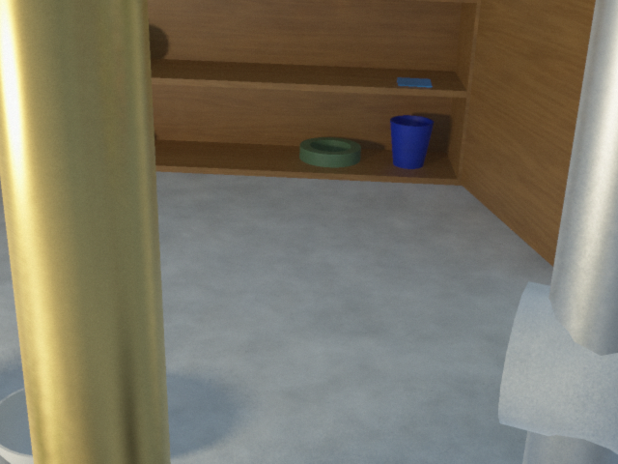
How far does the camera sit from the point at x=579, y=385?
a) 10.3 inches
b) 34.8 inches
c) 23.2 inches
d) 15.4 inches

c

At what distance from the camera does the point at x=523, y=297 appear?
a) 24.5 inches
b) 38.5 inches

a

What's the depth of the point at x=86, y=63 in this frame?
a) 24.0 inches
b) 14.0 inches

b

